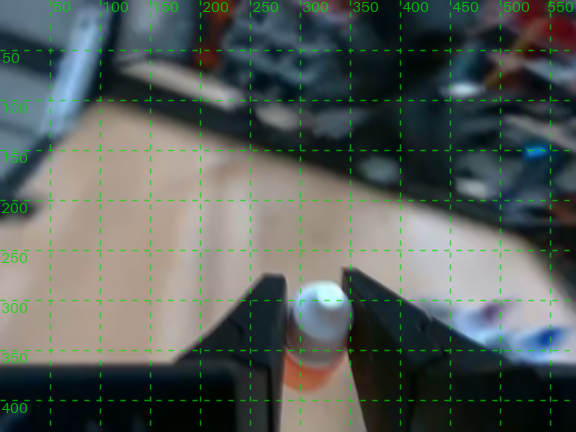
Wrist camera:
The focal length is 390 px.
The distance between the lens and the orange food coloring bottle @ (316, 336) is nine centimetres.
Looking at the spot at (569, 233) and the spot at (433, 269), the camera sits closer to the spot at (433, 269).
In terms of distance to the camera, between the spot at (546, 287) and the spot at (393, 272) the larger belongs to the spot at (546, 287).
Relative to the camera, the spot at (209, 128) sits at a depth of fifty-two centimetres.
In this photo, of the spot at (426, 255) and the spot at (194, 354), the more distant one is the spot at (426, 255).
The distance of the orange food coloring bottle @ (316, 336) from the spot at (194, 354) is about three centimetres.
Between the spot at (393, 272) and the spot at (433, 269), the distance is seven centimetres.
